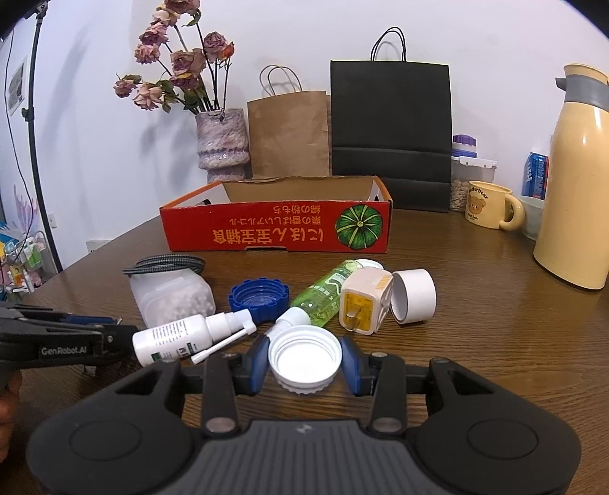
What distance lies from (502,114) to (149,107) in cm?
86.1

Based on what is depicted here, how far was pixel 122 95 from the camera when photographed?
21.62 inches

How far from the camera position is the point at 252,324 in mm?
221

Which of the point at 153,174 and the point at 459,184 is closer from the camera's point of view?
the point at 459,184

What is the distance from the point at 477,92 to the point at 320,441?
2.548ft

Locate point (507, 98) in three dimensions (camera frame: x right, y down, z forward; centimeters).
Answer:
(50.8, -44.3, 46.9)

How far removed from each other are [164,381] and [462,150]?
635mm

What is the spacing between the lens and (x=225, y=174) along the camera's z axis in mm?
654

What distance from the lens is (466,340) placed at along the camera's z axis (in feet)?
0.68

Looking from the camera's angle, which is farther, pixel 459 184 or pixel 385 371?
pixel 459 184

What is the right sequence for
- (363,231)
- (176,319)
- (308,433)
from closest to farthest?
(308,433)
(176,319)
(363,231)

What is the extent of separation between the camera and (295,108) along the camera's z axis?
58.4cm

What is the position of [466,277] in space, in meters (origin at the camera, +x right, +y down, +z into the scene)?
(0.192, 0.003, 0.300)

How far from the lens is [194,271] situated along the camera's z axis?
262 millimetres

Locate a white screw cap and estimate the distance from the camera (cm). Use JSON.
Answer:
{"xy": [305, 354], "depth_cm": 13.0}

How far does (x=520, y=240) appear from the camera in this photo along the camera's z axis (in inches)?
15.89

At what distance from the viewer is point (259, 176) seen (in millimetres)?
689

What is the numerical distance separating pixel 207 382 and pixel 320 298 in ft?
0.52

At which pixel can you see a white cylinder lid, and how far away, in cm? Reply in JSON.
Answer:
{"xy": [415, 301], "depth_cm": 20.9}
